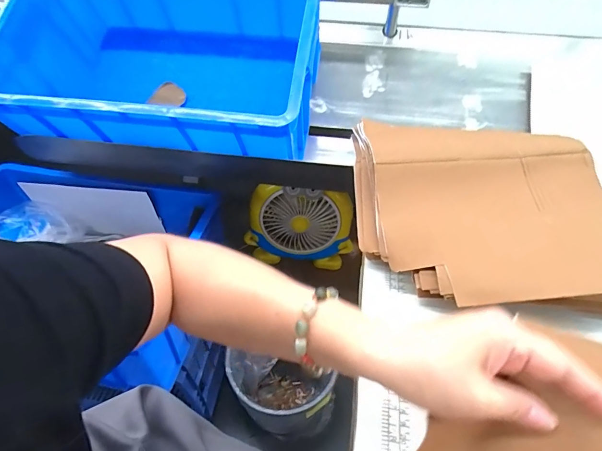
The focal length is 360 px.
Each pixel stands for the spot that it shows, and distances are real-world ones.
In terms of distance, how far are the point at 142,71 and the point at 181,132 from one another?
0.34 metres

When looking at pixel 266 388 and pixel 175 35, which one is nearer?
pixel 175 35

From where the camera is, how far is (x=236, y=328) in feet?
0.96

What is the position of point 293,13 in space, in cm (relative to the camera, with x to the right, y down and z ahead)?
(-1.5, -42.6, 72.6)

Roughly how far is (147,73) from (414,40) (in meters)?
0.59

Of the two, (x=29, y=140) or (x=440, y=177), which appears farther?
(x=29, y=140)

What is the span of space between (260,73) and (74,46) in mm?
379

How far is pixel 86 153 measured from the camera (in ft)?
2.16

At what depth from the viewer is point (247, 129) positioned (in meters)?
0.53

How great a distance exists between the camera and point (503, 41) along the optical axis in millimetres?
881

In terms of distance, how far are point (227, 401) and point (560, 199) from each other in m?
0.91

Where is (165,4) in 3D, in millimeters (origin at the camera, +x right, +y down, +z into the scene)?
(-281, -459, 748)

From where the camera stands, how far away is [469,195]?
0.41 m

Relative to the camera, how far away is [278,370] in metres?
1.04

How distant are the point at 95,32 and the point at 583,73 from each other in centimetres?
112.2

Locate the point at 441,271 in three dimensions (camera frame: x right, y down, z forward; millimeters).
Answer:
(142, 47, 365)

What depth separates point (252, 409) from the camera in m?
0.76

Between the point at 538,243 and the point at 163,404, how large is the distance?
0.47m

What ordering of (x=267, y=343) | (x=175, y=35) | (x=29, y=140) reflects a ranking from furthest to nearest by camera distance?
(x=175, y=35), (x=29, y=140), (x=267, y=343)

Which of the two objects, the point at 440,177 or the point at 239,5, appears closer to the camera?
the point at 440,177

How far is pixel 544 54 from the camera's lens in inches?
34.80

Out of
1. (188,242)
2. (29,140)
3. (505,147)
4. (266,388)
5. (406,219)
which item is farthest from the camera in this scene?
(266,388)

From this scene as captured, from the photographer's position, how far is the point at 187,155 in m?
0.61
